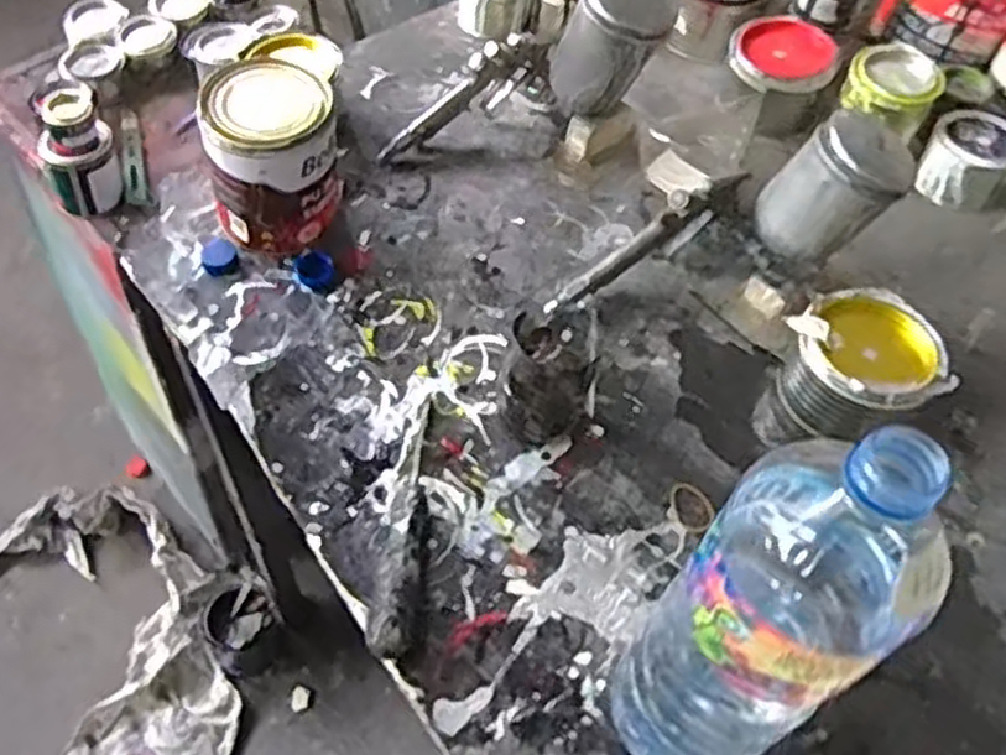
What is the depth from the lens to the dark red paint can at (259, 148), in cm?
76.7
